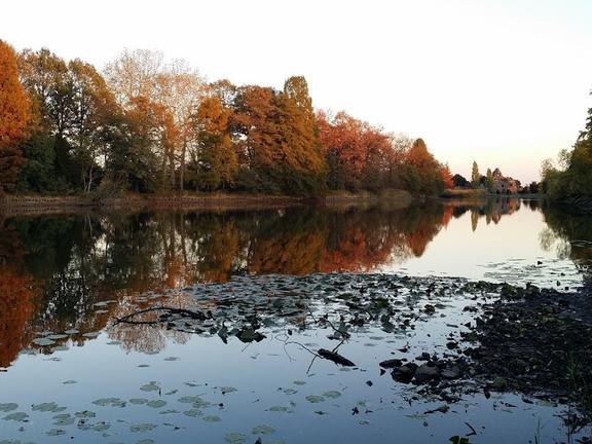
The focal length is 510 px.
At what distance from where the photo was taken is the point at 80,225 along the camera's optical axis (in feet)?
110

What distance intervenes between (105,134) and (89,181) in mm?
5622

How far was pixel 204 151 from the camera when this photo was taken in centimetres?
6490

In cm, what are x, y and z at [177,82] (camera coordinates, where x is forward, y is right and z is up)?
(6100, -1432, 1679)

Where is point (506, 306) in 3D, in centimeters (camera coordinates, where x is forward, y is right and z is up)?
(1188, 483, -195)

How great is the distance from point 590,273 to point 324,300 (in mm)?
10145

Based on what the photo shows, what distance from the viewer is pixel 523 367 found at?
7839 mm

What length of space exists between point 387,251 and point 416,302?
11.7 meters

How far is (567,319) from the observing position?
10505 millimetres

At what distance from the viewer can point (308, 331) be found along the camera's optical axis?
10.1m

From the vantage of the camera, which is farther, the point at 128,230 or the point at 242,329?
the point at 128,230

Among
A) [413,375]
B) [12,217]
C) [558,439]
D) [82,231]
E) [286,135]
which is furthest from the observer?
[286,135]

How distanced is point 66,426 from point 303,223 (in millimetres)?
33035

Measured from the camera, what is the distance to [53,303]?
479 inches

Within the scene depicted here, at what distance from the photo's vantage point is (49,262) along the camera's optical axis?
61.3 feet

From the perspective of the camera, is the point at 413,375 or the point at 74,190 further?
the point at 74,190

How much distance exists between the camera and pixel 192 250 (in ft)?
76.2

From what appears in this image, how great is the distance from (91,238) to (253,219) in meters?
17.4

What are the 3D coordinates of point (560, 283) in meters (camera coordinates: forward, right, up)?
(15.48, 7.89, -1.83)

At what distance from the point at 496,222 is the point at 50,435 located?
46.4m

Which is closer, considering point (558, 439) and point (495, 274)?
point (558, 439)

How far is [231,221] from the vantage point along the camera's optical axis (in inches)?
1581

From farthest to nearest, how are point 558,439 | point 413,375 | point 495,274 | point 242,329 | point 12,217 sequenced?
point 12,217, point 495,274, point 242,329, point 413,375, point 558,439
